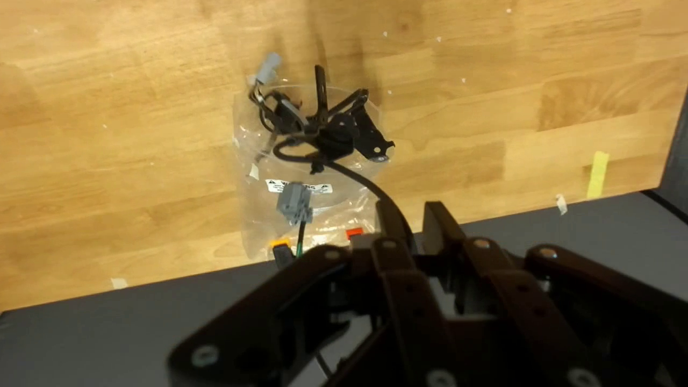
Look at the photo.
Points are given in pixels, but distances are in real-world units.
**Question:** How far does the spot at pixel [617, 86] sit from the spot at pixel [577, 355]?
**Answer:** 0.640 metres

**Question:** distance from camera to the spot at pixel [577, 355]?
**Answer:** 0.073 metres

**Question:** I'm trying to tell which is farther from the camera, the spot at pixel [51, 98] or the spot at pixel [532, 152].
**Answer:** the spot at pixel [532, 152]

**Question:** Identify the one closer to the camera: the spot at pixel [312, 54] or the spot at pixel [231, 260].
**Answer:** the spot at pixel [312, 54]

**Question:** Need depth of the spot at pixel [617, 86] from the camera.
**Answer:** 0.573 metres

**Question:** Depth to the spot at pixel [199, 84], please.
**Answer:** 0.524 metres

